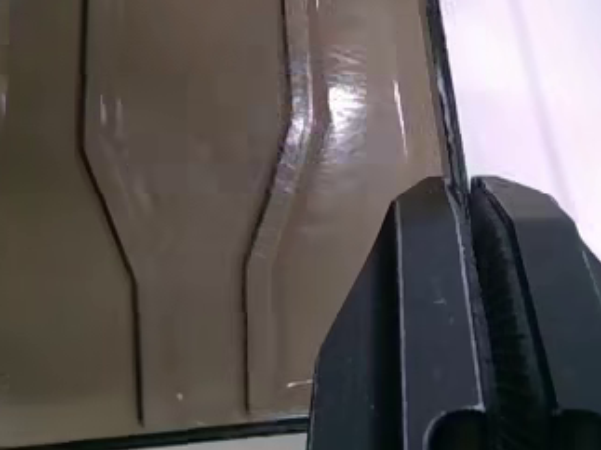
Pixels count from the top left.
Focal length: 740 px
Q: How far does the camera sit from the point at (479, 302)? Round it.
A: 7 centimetres
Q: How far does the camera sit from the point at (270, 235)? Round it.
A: 12 centimetres
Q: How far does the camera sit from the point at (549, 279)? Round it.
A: 7 centimetres
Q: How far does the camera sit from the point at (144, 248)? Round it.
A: 12 centimetres
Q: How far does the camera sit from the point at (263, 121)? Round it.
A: 13 centimetres
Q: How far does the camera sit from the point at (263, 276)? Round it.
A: 12 centimetres
